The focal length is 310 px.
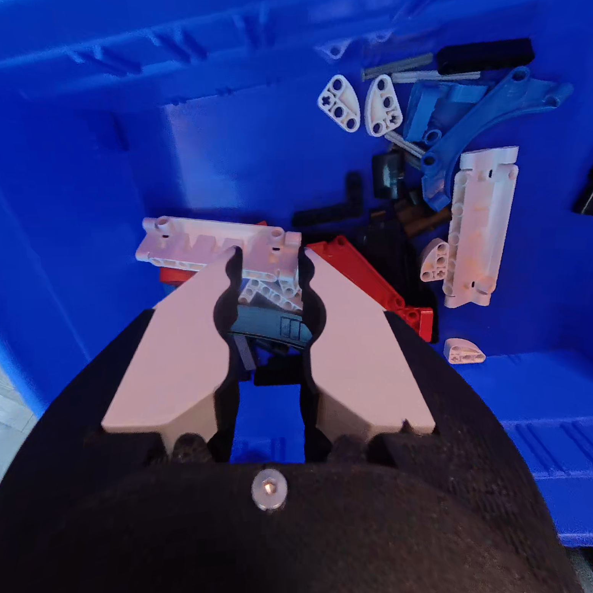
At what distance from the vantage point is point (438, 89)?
134mm

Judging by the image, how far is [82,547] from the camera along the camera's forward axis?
4.3 cm

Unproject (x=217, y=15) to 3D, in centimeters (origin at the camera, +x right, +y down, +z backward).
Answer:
(-2.1, -7.2, -7.3)

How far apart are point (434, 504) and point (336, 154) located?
15.2cm

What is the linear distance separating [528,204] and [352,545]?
194mm

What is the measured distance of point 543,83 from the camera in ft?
0.472

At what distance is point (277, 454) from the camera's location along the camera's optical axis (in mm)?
184

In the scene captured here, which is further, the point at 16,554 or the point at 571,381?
the point at 571,381

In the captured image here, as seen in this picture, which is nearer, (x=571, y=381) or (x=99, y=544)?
(x=99, y=544)

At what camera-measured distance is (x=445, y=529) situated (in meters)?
0.050

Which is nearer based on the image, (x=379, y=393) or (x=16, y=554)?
(x=16, y=554)

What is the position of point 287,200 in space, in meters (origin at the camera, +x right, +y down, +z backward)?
(-0.006, -0.055, -0.170)

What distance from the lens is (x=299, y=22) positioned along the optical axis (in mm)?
86

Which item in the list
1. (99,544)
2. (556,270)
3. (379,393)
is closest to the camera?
(99,544)

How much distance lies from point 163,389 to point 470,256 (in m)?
0.179

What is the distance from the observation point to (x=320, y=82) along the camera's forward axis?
142 mm

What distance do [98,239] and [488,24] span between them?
0.621ft

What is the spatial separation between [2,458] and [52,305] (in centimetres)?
197.2

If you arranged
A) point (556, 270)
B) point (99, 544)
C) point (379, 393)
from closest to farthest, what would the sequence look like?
point (99, 544)
point (379, 393)
point (556, 270)

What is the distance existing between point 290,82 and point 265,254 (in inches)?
3.28

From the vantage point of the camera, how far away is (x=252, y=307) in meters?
0.187

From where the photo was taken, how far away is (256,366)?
0.220 metres

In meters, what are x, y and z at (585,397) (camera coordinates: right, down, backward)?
(0.165, 0.057, -0.197)
